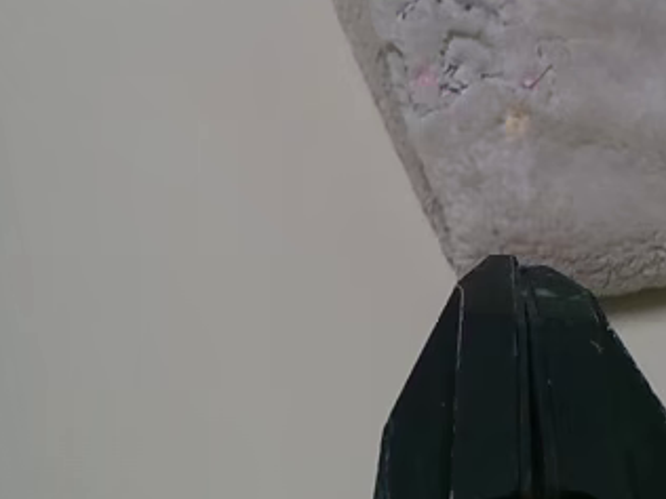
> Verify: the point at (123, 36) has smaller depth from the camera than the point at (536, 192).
nope
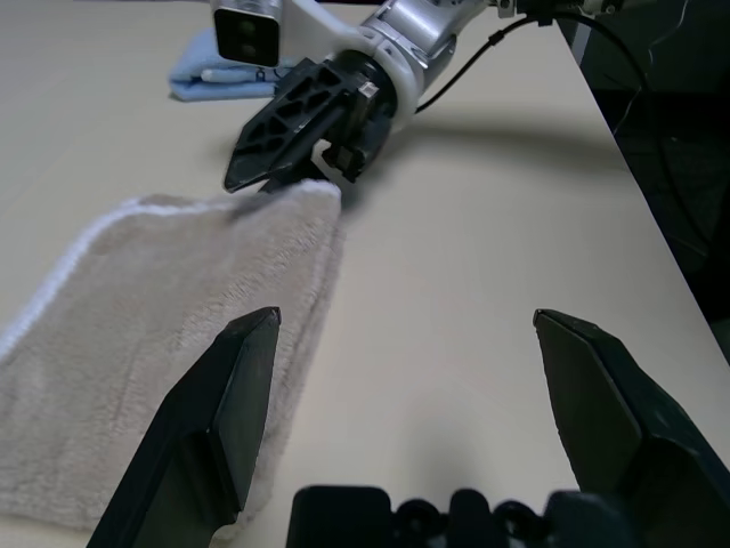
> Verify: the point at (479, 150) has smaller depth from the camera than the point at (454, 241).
nope
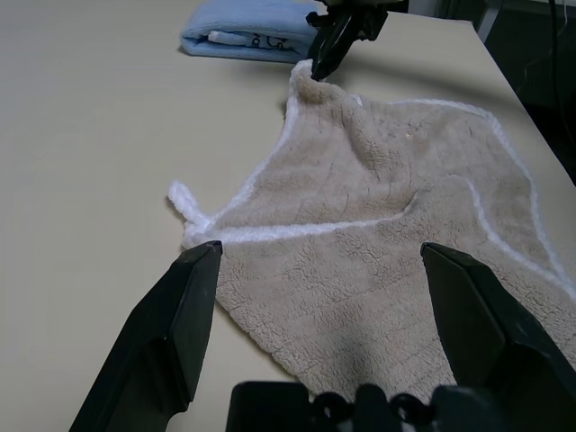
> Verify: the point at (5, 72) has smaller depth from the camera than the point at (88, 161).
nope
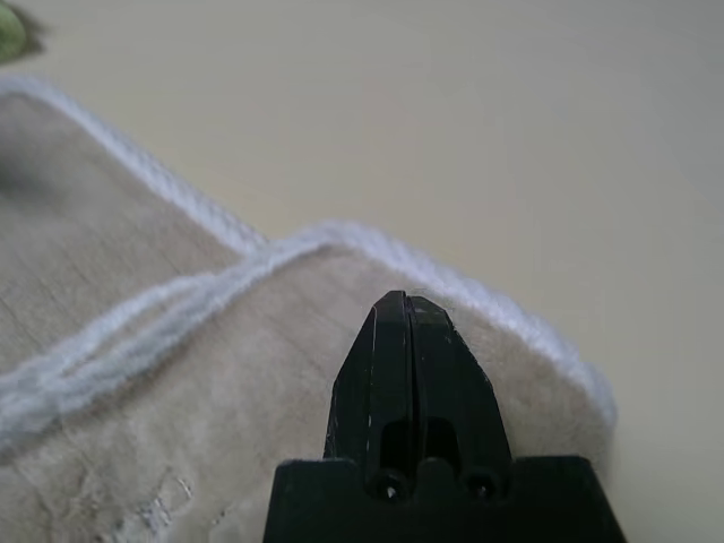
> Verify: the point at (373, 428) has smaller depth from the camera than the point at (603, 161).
yep
